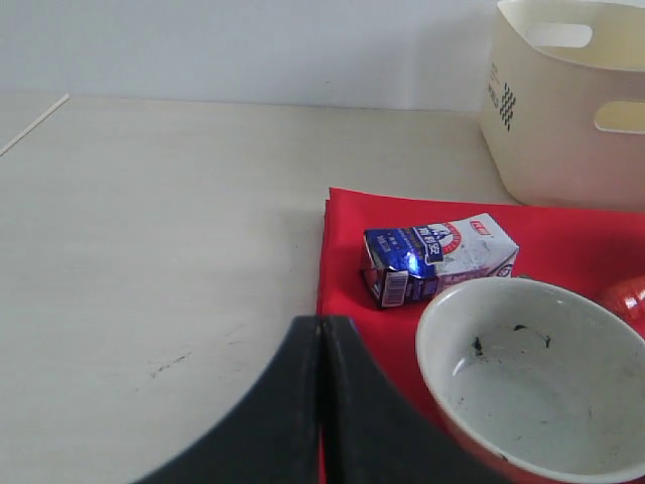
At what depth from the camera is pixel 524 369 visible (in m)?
0.311

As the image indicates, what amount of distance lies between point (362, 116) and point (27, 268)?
415mm

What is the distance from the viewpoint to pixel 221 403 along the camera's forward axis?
300 millimetres

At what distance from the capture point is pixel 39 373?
31.5cm

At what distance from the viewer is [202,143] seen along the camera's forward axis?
0.572 meters

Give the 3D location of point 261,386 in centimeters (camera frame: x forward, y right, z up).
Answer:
(8.3, -1.0, -2.8)

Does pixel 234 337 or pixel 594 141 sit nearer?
pixel 234 337

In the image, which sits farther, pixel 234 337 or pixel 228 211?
pixel 228 211

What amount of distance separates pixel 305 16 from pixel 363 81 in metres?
0.107

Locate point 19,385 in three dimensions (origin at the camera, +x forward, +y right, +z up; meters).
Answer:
(0.307, -0.184, -0.102)

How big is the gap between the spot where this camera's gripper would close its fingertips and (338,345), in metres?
0.022

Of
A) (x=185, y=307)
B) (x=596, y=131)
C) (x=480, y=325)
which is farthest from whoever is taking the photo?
(x=596, y=131)

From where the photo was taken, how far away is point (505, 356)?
1.039 ft

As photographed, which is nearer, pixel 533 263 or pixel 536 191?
pixel 533 263

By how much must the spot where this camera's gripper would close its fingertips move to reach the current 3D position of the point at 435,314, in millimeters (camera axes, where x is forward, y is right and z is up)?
(171, 66, -23)

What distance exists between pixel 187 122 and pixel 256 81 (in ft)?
0.352

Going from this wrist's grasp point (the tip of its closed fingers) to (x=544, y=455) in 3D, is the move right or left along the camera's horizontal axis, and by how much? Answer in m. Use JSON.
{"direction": "right", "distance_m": 0.118}

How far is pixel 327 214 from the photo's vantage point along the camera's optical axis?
1.438 feet

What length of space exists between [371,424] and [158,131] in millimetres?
573

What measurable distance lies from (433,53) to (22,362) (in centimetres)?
53.6

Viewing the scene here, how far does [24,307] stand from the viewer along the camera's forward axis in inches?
14.17

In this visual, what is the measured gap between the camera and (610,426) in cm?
26.9

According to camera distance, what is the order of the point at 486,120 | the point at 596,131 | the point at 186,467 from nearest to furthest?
the point at 186,467 < the point at 596,131 < the point at 486,120

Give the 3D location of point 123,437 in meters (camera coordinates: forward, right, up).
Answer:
(0.282, -0.111, -0.122)

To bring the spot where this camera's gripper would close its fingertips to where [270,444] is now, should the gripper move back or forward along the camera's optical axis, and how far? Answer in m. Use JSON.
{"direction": "back", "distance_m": 0.053}

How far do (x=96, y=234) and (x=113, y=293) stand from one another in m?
0.082

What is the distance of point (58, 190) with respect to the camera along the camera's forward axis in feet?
1.588
